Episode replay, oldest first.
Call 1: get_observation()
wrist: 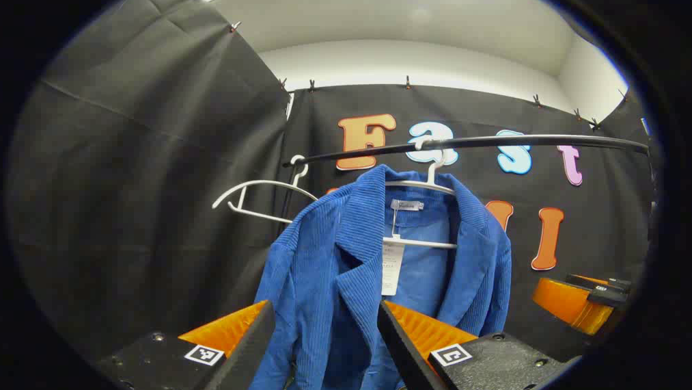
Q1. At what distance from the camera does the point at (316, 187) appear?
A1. It's 95.8 cm away.

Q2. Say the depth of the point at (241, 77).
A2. Somewhere near 69.6 cm.

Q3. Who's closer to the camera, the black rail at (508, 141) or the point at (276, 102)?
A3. That would be the black rail at (508, 141).

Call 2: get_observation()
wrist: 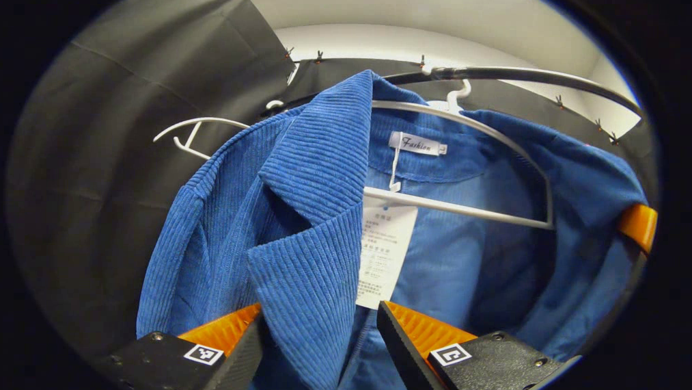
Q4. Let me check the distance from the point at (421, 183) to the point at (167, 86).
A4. It comes to 67.5 cm.

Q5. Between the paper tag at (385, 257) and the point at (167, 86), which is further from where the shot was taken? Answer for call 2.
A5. The point at (167, 86).

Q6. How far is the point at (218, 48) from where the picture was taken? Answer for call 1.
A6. About 52.4 cm.

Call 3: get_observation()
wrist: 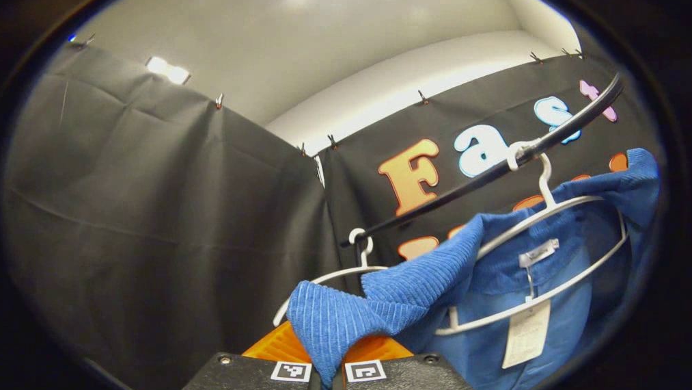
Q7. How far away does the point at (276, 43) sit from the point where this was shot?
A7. 129.7 cm from the camera.

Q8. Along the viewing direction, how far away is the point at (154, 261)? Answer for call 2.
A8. The camera is 11.7 cm from the point at (154, 261).

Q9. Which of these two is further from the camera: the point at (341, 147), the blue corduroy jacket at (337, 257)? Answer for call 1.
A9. It's the point at (341, 147).

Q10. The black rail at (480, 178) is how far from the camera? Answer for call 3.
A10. 24.2 cm from the camera.

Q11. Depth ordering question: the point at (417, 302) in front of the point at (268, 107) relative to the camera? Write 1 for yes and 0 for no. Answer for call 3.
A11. 1

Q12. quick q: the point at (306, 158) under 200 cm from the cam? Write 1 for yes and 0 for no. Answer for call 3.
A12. 1

